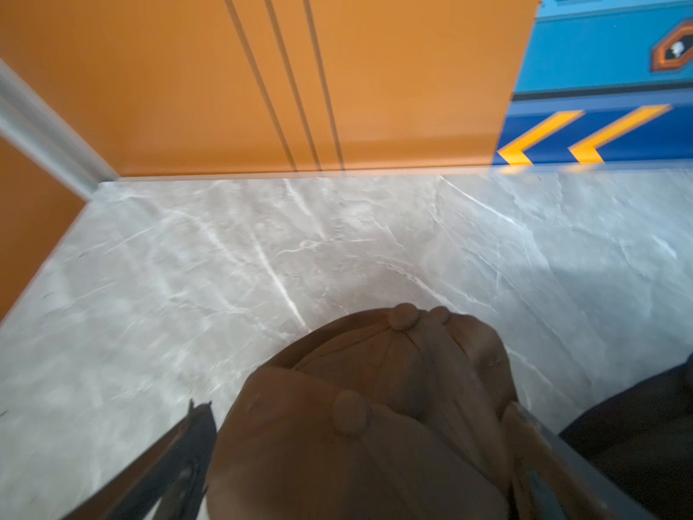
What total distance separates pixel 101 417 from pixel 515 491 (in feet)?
1.150

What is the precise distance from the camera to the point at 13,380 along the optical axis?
320 millimetres

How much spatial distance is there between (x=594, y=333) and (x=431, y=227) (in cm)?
17.2

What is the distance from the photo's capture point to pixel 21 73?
1.196 feet

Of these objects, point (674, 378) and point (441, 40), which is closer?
point (674, 378)

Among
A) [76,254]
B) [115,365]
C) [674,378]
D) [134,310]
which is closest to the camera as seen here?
[674,378]

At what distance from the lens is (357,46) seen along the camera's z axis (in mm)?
286

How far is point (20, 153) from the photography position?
1.350ft

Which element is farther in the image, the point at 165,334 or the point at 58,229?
the point at 58,229

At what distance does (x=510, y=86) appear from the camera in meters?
0.297

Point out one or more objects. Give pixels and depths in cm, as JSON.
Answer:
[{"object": "back wall", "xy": [355, 90], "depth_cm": 32.4}]

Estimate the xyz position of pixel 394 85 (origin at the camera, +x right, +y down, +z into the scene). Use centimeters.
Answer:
(5.3, -17.8, 31.3)

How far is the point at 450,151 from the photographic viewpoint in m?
0.371

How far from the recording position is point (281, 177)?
40.9cm

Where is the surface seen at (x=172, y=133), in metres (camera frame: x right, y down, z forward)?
(-0.240, -0.163, 0.409)

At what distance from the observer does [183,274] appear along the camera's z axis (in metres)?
0.352

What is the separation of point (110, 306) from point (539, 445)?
16.56 inches

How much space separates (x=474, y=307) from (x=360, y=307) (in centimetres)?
11.0
